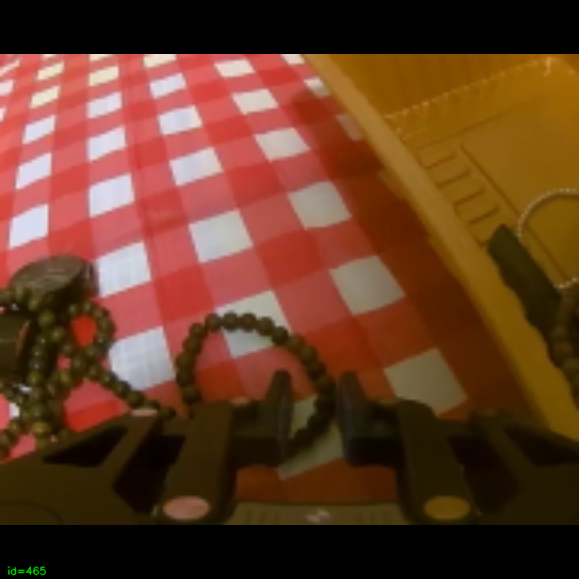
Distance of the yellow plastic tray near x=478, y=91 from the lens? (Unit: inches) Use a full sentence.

Seen from the camera, the yellow plastic tray near x=478, y=91 lies at a depth of 9.7 inches.

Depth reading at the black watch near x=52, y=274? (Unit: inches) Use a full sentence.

Along the camera's viewing axis, the black watch near x=52, y=274 is 7.4 inches out.

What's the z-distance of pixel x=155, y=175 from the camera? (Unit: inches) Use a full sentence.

Pixel x=155, y=175 is at a depth of 9.5 inches.

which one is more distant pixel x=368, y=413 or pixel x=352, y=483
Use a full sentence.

For pixel x=368, y=413 versus pixel x=352, y=483, the deeper object is pixel x=352, y=483.

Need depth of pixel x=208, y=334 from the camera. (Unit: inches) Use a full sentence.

Relative to the camera, pixel x=208, y=334 sits at a depth of 7.2 inches.

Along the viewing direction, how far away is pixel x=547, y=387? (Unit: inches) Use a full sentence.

Relative to the camera, pixel x=547, y=387 sits at a depth of 4.3 inches.

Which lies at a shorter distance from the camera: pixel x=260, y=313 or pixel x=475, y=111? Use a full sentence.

Between pixel x=260, y=313 and pixel x=475, y=111, the one closer to the camera is pixel x=260, y=313.

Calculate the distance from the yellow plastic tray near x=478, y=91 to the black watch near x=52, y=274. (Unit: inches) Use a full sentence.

Between the yellow plastic tray near x=478, y=91 and the black watch near x=52, y=274, the distance is 10.6 inches.

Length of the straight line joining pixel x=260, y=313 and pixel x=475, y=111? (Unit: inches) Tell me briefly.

Straight-line distance, pixel x=260, y=313 to pixel x=475, y=111: 7.1 inches.

